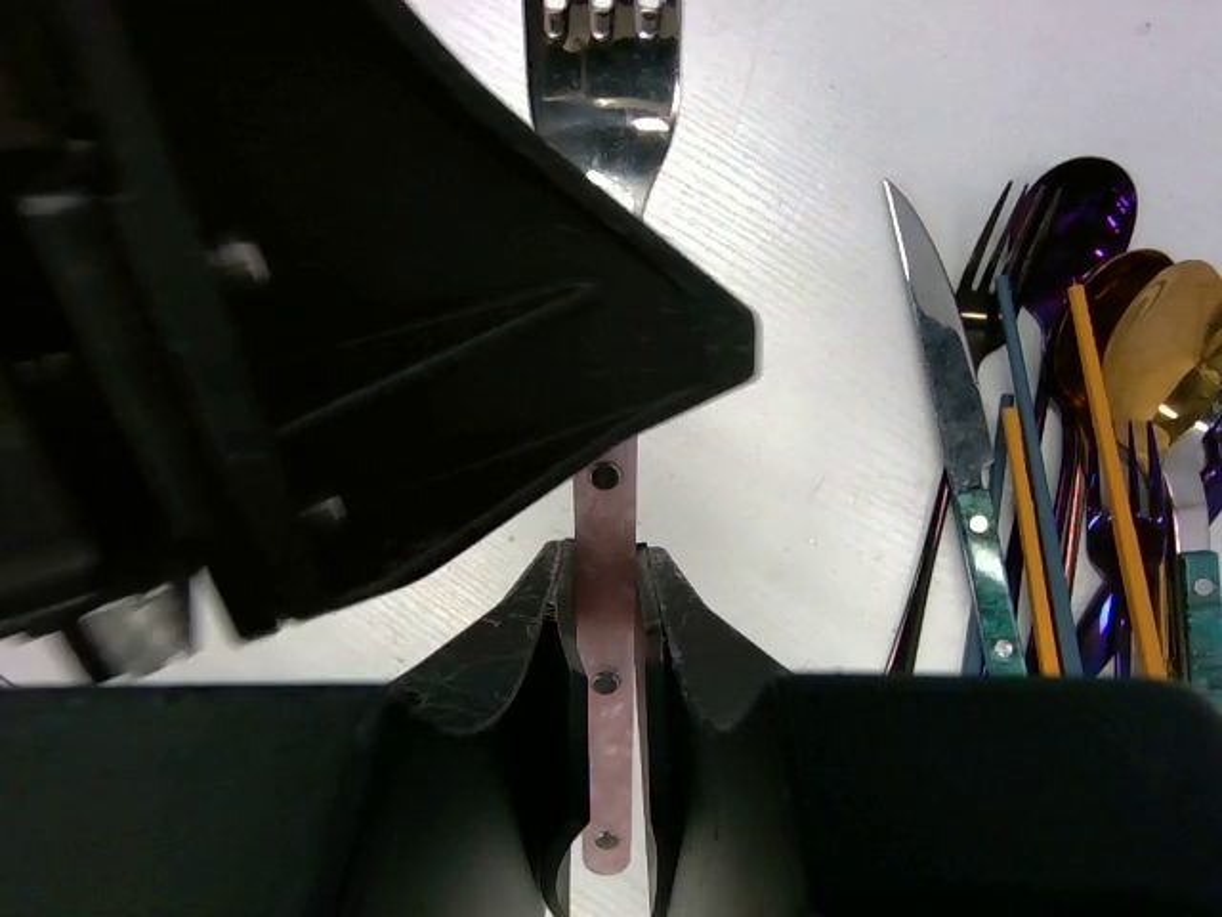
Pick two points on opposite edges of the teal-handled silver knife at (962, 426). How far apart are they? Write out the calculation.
Actual size ≈ 1.7 cm
Endpoints: (939, 431), (986, 422)
Apparent size = sqrt((986 - 939)^2 + (431 - 422)^2) = 48 px
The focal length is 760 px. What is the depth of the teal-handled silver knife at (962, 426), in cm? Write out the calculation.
Distance = focal length * actual size / apparent size = 760 * 1.7 / 48 = 26.9 cm
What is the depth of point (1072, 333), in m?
0.256
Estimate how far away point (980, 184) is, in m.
0.275
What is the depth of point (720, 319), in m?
0.108
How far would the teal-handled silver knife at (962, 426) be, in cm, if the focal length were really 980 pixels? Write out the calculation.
Distance = focal length * actual size / apparent size = 980 * 1.7 / 48 = 34.7 cm
